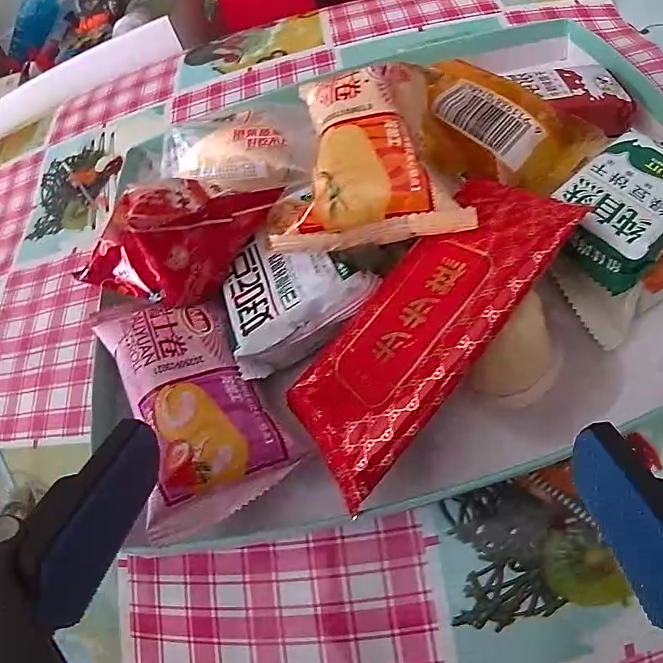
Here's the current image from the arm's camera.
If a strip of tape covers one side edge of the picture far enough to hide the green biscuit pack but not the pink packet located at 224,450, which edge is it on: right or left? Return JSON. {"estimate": "right"}
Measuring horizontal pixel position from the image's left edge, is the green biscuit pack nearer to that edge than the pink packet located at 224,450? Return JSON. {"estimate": "no"}
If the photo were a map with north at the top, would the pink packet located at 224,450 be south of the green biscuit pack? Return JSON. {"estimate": "yes"}
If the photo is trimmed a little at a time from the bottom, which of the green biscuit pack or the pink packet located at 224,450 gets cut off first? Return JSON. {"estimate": "the pink packet"}
